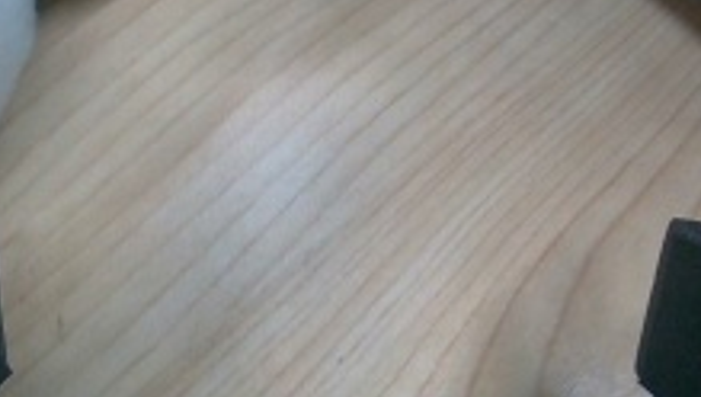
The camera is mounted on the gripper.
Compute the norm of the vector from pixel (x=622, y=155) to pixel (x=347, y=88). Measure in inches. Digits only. 2.1
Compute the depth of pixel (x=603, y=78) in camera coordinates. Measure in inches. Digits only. 5.9
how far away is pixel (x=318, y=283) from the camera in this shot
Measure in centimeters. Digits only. 11.6
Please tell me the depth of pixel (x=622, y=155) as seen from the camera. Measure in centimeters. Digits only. 14.0
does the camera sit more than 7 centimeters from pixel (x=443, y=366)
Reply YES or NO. YES.
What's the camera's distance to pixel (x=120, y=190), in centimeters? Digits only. 11.8
